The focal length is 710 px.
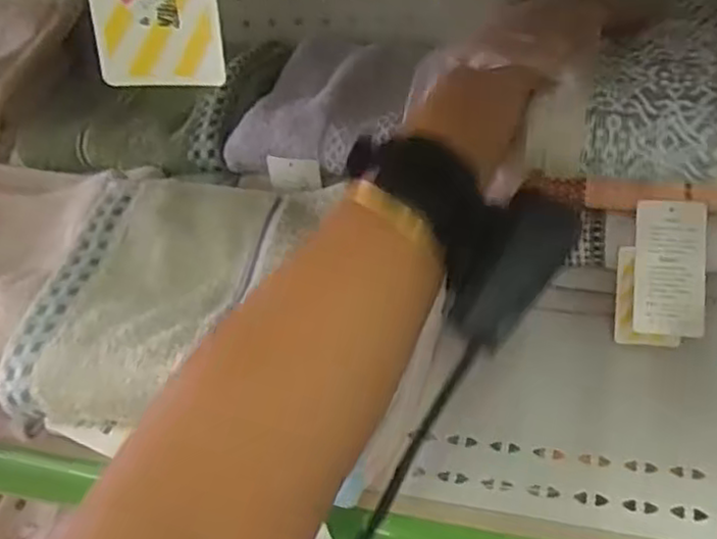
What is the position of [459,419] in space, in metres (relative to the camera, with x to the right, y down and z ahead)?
(0.062, 0.090, 0.432)

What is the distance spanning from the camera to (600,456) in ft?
1.290

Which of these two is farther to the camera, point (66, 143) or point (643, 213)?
point (66, 143)

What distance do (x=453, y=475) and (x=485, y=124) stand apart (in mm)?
199

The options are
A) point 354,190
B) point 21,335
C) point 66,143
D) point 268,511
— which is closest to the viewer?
point 268,511

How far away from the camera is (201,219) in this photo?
45.0cm

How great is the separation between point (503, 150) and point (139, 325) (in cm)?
21.3

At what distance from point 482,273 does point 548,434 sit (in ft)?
0.525

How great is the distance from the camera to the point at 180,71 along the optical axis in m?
0.208

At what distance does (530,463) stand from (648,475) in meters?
0.063

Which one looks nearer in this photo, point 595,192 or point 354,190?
point 354,190

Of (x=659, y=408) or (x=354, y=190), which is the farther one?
(x=659, y=408)

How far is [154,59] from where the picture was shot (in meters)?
0.209

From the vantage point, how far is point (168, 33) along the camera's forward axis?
8.11 inches

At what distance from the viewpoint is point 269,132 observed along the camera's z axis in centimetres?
49.4

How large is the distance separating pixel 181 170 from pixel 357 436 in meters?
0.327

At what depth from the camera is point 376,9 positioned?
582 millimetres

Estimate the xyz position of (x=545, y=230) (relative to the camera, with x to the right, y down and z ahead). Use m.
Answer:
(0.082, -0.017, 0.303)

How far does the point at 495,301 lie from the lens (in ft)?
0.982

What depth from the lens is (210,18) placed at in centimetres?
19.6

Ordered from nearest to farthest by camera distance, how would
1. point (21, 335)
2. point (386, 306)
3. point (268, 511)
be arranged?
point (268, 511), point (386, 306), point (21, 335)

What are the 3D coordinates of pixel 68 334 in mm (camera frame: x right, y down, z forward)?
(-153, 34, 400)

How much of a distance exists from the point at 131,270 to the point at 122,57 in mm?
240
